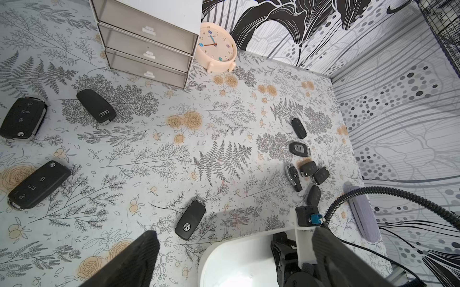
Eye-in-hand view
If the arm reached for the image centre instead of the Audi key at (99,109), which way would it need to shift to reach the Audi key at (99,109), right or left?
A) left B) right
A
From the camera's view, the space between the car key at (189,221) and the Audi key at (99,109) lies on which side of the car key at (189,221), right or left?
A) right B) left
B
